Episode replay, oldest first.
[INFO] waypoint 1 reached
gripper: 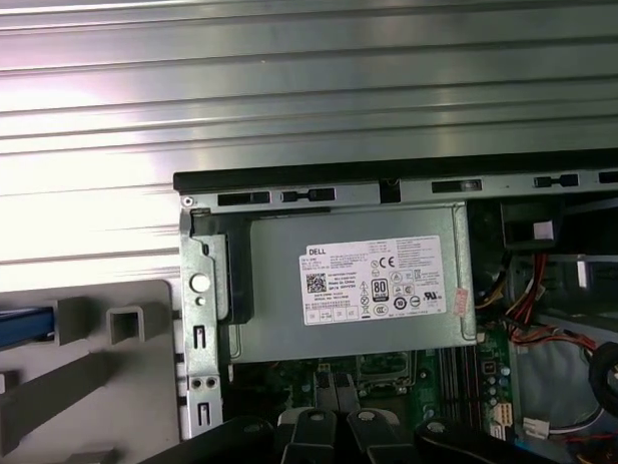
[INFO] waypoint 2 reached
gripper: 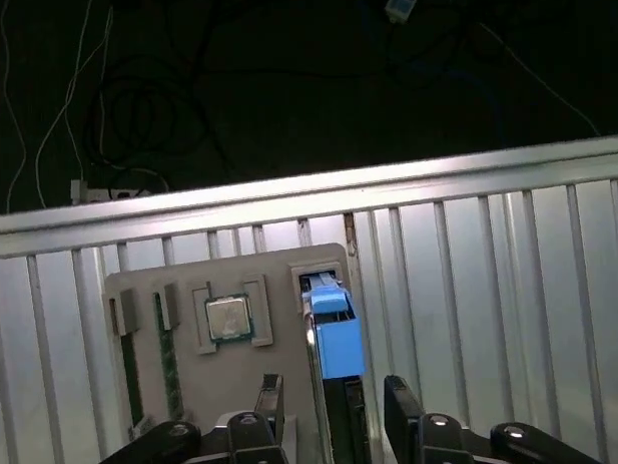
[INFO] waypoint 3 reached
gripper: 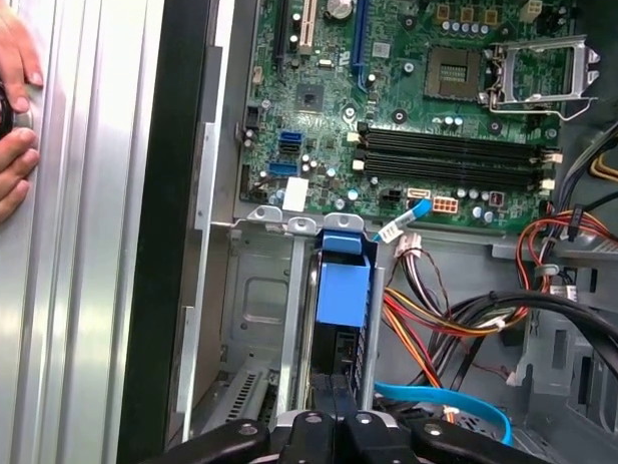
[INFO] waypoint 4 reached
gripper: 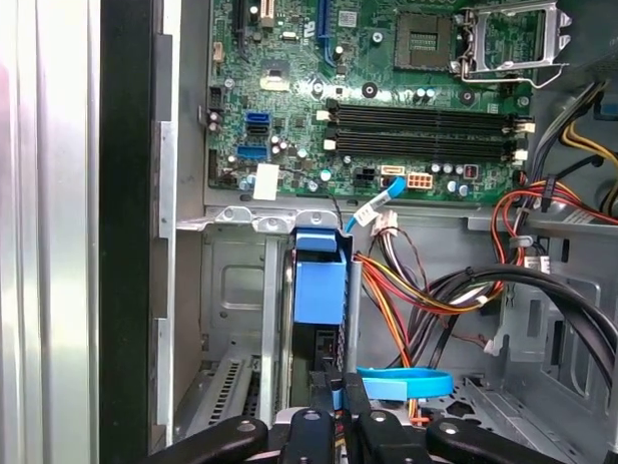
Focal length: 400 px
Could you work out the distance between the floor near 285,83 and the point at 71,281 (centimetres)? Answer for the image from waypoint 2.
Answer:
The real-world distance between the floor near 285,83 and the point at 71,281 is approximately 98.7 cm.
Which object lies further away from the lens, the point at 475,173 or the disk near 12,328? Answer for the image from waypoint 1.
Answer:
Measured from the camera, the farther of the point at 475,173 and the disk near 12,328 is the disk near 12,328.
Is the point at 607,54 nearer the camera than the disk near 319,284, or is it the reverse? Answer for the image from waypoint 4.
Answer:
Looking at the point at 607,54 and the disk near 319,284, what sits nearer the lens is the disk near 319,284.
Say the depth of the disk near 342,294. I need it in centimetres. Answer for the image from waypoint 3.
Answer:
The disk near 342,294 sits 17.1 cm from the camera.
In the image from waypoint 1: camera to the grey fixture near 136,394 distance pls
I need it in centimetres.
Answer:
The camera is separated from the grey fixture near 136,394 by 35.4 cm.
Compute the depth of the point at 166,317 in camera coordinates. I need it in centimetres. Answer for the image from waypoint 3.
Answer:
The point at 166,317 lies at roughly 15.7 cm from the camera.
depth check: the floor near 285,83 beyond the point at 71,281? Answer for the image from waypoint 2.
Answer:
yes
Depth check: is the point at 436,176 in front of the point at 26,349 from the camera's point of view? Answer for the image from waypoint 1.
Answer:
yes
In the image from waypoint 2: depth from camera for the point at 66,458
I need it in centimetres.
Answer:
Judging by eye, the point at 66,458 is 33.8 cm from the camera.
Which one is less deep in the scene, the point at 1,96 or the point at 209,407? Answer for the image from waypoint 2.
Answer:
Between the point at 1,96 and the point at 209,407, the one more in the foreground is the point at 209,407.
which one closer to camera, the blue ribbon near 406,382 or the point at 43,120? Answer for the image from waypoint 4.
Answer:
Of the blue ribbon near 406,382 and the point at 43,120, the shallower in depth is the blue ribbon near 406,382.
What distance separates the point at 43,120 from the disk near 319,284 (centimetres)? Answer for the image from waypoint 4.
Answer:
The disk near 319,284 lies at a distance from the point at 43,120 of about 28.1 cm.
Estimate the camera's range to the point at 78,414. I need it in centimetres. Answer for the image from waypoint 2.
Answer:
From where the picture was taken, the point at 78,414 is about 33.8 cm away.
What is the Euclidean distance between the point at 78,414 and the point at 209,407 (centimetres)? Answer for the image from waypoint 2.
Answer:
The real-world distance between the point at 78,414 and the point at 209,407 is approximately 11.7 cm.
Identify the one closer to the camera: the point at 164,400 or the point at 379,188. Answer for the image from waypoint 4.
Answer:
Measured from the camera, the closer of the point at 164,400 and the point at 379,188 is the point at 164,400.
